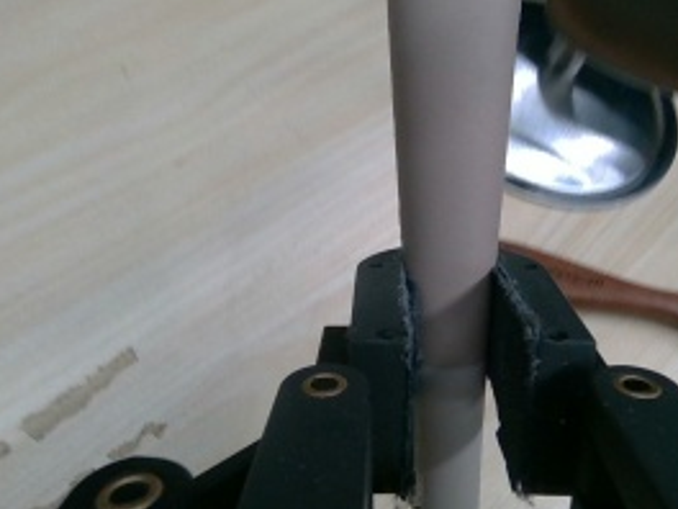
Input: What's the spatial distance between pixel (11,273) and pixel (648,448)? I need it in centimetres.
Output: 20.7 centimetres.
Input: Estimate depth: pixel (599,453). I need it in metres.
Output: 0.066 metres.
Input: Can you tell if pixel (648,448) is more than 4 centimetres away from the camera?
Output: Yes.
